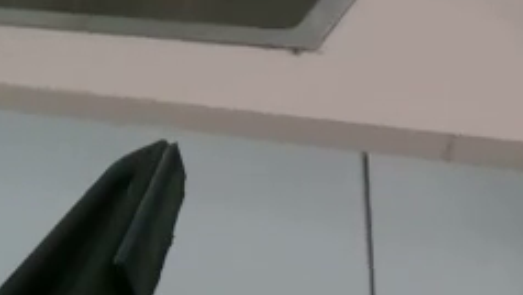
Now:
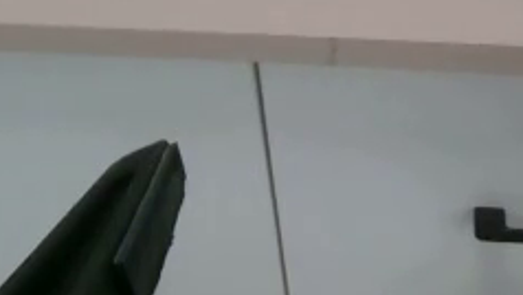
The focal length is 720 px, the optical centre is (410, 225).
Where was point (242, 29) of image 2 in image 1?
[354, 117]
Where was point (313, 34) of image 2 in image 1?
[429, 127]
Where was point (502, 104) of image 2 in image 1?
out of view
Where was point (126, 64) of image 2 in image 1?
[231, 142]
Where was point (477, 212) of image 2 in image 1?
out of view
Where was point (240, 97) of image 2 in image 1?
[346, 184]
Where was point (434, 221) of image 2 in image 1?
out of view
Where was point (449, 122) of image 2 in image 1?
out of view
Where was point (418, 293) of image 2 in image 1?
out of view
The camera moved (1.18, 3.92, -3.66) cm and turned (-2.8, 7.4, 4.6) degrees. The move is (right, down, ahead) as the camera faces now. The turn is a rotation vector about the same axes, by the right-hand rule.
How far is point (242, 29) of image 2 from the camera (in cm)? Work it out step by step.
Match in image 1: (354, 117)
Lens distortion: small
Corrected for the turn = (354, 117) rotated by (2.8, -7.4, -4.6) degrees = (248, 87)
Shift in y = 87 - 29 = 58 px
Pixels from centre = 87 - 225 = -138 px
Depth = (focal length * move down - pixels from centre * move ahead) / shift = (720 * 3.92 - (-138) * (-3.66)) / 58 = (2822.4 - 505.08) / 58 = 2317.32 / 58 = 40.0 cm
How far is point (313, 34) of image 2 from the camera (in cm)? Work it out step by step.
Match in image 1: (429, 127)
Lens distortion: small
Corrected for the turn = (429, 127) rotated by (2.8, -7.4, -4.6) degrees = (326, 93)
Shift in y = 93 - 34 = 59 px
Pixels from centre = 93 - 225 = -132 px
Depth = (focal length * move down - pixels from centre * move ahead) / shift = (720 * 3.92 - (-132) * (-3.66)) / 59 = (2822.4 - 483.12) / 59 = 2339.28 / 59 = 39.6 cm
